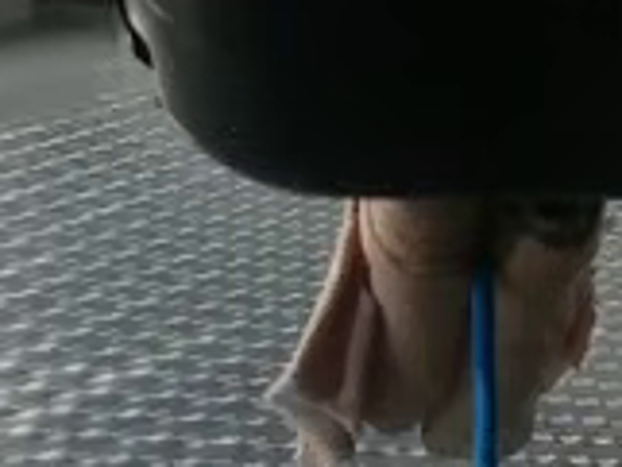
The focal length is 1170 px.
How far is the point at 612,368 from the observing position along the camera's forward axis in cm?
56.9

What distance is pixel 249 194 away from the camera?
682mm

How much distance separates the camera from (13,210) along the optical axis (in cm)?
63.8

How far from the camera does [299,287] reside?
0.602m

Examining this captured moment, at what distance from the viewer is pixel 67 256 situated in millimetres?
606

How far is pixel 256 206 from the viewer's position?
67.1cm

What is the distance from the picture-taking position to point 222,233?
0.642 meters

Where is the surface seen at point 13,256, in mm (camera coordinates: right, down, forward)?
(-149, 12, 601)

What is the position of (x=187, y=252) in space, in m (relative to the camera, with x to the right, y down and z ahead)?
(-0.065, 0.010, 0.620)

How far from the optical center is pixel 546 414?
531mm

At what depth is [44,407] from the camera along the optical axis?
0.503 meters

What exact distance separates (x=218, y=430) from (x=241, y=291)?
0.109 meters

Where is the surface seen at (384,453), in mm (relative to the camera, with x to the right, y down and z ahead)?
(31, 95, 498)
